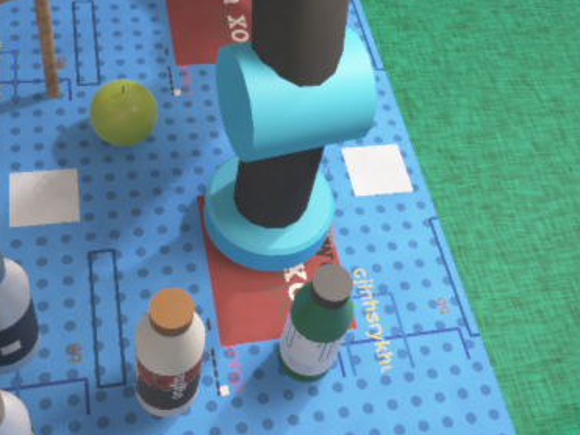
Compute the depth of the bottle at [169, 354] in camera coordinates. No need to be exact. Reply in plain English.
The picture puts the bottle at [169, 354] at a depth of 56 centimeters.
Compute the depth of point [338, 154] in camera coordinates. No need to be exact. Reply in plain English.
The picture puts point [338, 154] at a depth of 81 centimeters.
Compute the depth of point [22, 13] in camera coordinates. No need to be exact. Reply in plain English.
The picture puts point [22, 13] at a depth of 86 centimeters.
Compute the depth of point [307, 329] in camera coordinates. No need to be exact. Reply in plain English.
The picture puts point [307, 329] at a depth of 60 centimeters.
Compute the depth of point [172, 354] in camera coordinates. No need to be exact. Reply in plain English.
The picture puts point [172, 354] at a depth of 56 centimeters.
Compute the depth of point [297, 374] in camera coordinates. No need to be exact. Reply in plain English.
The picture puts point [297, 374] at a depth of 67 centimeters.
